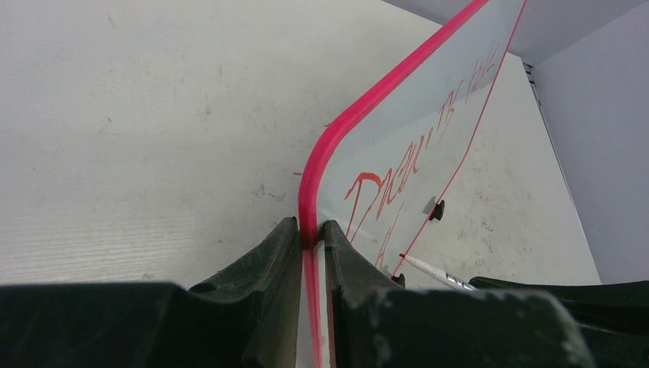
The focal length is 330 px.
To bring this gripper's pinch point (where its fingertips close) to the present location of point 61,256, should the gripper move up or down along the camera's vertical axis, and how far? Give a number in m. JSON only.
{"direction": "down", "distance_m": 0.039}

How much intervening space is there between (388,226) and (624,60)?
0.863 meters

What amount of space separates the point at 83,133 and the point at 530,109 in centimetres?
88.8

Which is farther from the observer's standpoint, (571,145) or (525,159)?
(571,145)

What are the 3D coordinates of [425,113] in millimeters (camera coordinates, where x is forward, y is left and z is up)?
(209, -65, 47)

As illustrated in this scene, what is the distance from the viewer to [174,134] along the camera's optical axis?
0.344 meters

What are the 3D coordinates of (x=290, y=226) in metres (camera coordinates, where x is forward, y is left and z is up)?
(0.128, 0.012, -0.015)

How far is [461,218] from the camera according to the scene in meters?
0.540

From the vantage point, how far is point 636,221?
2.366 ft

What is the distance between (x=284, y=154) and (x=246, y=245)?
12.1cm

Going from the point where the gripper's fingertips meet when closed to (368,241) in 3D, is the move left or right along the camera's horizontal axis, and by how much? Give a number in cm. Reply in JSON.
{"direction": "right", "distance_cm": 3.6}

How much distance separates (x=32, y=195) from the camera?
270 mm

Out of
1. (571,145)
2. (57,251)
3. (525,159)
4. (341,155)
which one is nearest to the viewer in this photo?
(341,155)

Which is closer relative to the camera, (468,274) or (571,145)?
(468,274)

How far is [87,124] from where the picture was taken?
30.6 centimetres

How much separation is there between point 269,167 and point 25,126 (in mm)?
223

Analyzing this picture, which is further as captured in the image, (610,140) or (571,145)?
(571,145)

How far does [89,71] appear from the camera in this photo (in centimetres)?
32.1

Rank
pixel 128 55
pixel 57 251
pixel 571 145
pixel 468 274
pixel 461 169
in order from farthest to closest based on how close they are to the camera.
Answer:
pixel 571 145 → pixel 461 169 → pixel 468 274 → pixel 128 55 → pixel 57 251

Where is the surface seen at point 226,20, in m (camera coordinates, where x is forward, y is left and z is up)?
(0.423, 0.124, 0.215)

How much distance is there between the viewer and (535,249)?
0.622 m

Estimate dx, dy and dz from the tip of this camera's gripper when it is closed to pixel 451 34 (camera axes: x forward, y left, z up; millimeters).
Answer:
(31, -76, 101)

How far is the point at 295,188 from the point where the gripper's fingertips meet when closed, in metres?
0.251

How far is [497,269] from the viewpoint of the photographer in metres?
0.547

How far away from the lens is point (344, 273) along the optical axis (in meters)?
0.084

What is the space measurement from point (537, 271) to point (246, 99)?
1.934ft

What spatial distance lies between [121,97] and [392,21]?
0.490 meters
